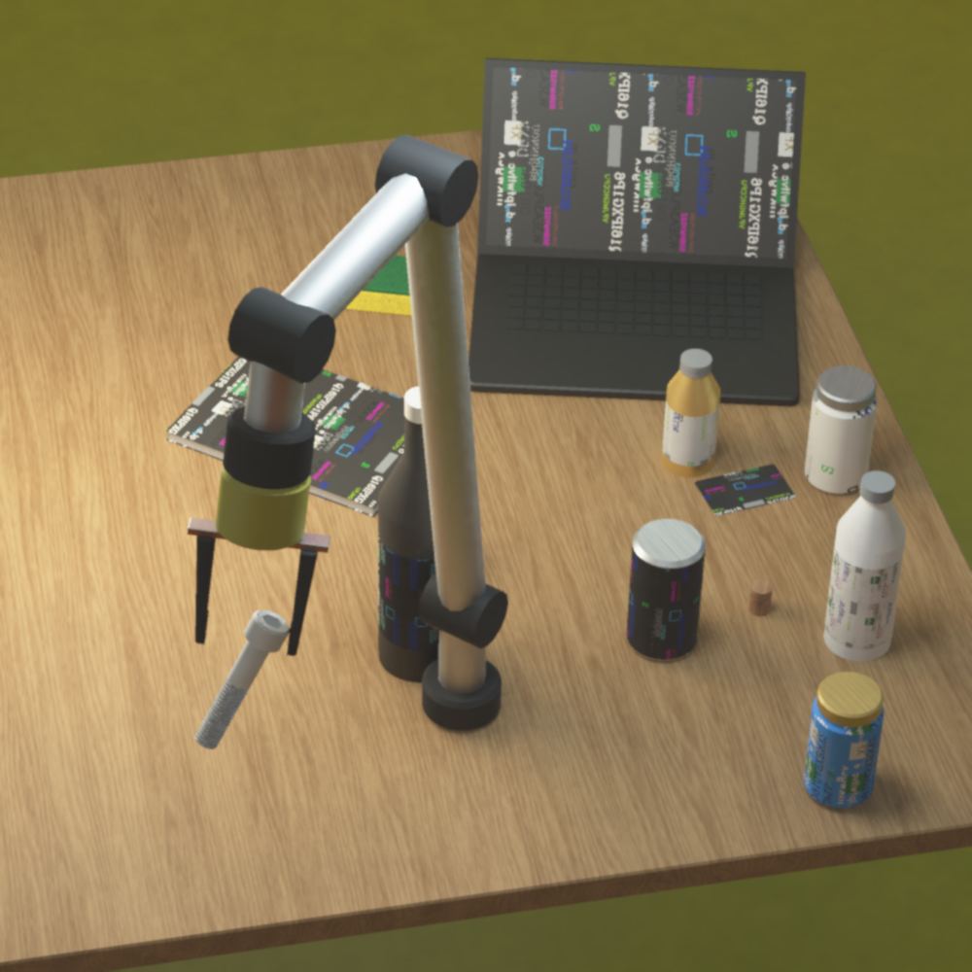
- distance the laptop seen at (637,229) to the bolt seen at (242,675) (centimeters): 105
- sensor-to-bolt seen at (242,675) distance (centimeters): 241
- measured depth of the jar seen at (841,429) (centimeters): 299
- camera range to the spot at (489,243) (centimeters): 332
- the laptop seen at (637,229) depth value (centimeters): 331
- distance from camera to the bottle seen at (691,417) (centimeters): 302
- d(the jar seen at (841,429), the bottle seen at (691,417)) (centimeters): 14
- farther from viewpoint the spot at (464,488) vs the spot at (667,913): spot at (667,913)
